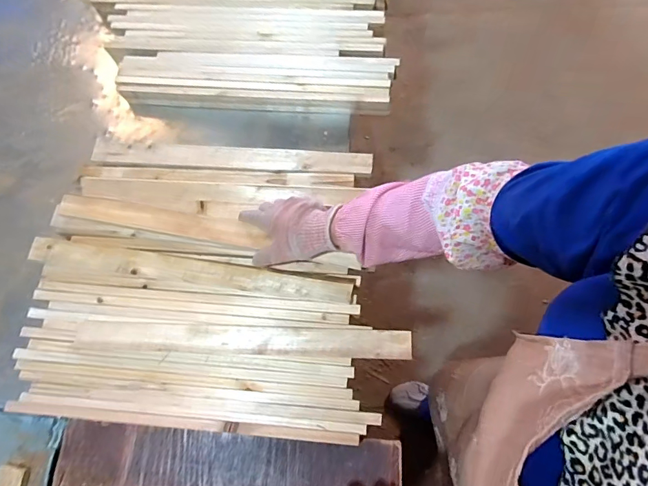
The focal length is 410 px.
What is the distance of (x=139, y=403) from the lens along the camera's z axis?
571mm

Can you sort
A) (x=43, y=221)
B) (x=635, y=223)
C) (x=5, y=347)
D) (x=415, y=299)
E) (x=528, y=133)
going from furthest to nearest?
1. (x=528, y=133)
2. (x=415, y=299)
3. (x=43, y=221)
4. (x=5, y=347)
5. (x=635, y=223)

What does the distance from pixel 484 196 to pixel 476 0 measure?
169.0 centimetres

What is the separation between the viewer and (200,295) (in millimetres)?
627

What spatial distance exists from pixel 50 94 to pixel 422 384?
1162 millimetres

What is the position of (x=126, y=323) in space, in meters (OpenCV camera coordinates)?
(-0.293, 0.120, 0.606)

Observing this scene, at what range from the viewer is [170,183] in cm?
70.6

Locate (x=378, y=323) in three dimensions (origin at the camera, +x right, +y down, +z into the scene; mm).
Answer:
(175, 261, 1302)

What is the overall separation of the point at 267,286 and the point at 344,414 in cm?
21.3

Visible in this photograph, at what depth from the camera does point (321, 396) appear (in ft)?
1.890

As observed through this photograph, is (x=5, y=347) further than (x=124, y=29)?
No

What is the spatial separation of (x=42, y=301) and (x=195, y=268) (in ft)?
0.780

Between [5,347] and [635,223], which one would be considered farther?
[5,347]

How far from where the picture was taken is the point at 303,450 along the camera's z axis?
581mm

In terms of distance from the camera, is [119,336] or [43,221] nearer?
[119,336]

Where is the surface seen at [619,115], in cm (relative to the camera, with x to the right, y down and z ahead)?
(119.8, -51.3, 167.8)

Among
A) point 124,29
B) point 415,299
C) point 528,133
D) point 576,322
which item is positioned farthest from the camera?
point 528,133

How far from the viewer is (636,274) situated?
21.7 centimetres

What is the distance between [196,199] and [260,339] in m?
0.267

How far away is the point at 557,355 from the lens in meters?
0.275

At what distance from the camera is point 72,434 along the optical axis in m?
0.595

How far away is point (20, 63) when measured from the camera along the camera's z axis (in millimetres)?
811

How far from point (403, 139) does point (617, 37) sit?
3.139 ft
